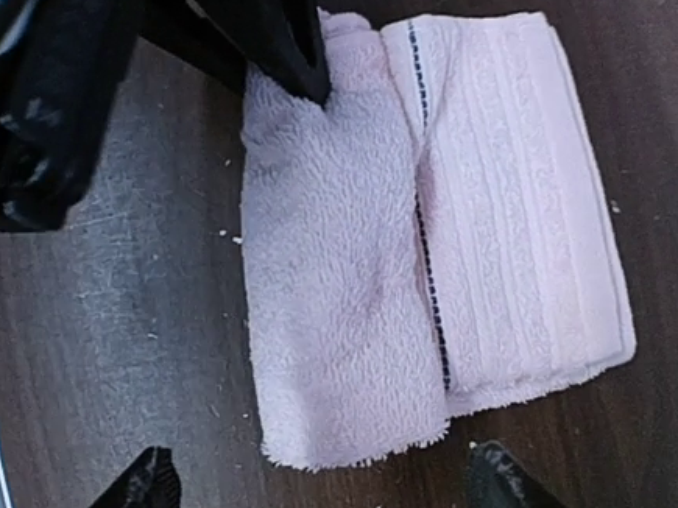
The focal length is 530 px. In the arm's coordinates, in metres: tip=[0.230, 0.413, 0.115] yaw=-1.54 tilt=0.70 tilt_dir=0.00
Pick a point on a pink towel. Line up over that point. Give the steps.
Pink towel: at (434, 271)
Spot straight below the gripper: (319, 432)
Error right in the image ≈ 0.041 m
Error up in the image ≈ 0.050 m
Image right, in the arm's axes = (cos(yaw), sin(yaw)) = (cos(-1.54), sin(-1.54)) = (0.031, -1.000)
Image up, in the arm's axes = (-sin(yaw), cos(yaw)) = (1.000, 0.031)
Move = error right × image right + error up × image up = 0.041 × (0.031, -1.000) + 0.050 × (1.000, 0.031) = (0.051, -0.039) m
Goal = tip + move = (0.230, 0.413) + (0.051, -0.039) = (0.281, 0.374) m
Distance to move = √(0.051² + (-0.039)²) = 0.064 m
Lined up to begin with (within 0.02 m)? 0.064 ≥ 0.02, so no
